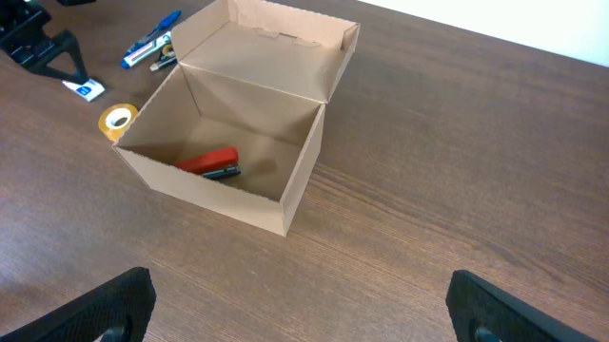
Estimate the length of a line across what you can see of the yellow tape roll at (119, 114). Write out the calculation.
Actual span ≈ 5.3 cm
Edges: (104, 133), (128, 105)
Span in pixels = √((128 − 104)² + (133 − 105)²) = 37 px
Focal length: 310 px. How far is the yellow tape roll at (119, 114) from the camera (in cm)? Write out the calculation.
Depth = focal length × actual span / span in pixels = 310 × 5.3 / 37 = 44.4 cm
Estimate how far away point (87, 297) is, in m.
0.071
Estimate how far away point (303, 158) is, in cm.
32.4
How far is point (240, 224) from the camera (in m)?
0.385
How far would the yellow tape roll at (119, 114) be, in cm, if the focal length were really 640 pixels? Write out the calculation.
Depth = focal length × actual span / span in pixels = 640 × 5.3 / 37 = 91.7 cm
